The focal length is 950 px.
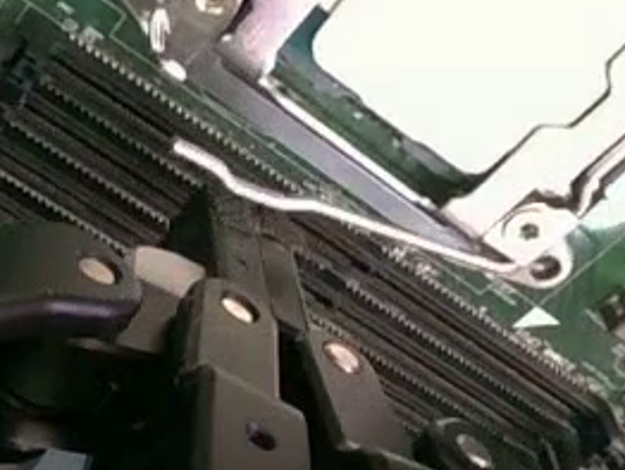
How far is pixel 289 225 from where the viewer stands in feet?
0.557

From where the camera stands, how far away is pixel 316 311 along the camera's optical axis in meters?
0.185

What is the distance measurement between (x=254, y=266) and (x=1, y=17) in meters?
0.061

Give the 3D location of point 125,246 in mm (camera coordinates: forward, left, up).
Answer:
(178, 36, -2)

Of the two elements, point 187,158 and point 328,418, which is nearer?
point 328,418

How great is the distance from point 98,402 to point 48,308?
16 mm

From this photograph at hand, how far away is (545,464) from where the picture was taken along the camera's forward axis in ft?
0.670

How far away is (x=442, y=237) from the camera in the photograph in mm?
179

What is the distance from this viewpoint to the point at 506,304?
190mm

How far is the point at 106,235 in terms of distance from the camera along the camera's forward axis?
0.176 meters

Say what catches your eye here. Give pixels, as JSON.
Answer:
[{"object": "thin wire locking lever", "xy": [363, 223]}]

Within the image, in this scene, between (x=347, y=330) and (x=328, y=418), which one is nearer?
(x=328, y=418)

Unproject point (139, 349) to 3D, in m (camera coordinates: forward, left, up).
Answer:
(0.108, 0.020, -0.013)

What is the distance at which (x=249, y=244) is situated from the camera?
142 mm

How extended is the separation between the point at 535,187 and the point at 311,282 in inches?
1.69

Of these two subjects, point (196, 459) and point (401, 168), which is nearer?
point (196, 459)

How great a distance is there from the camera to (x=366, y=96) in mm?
156
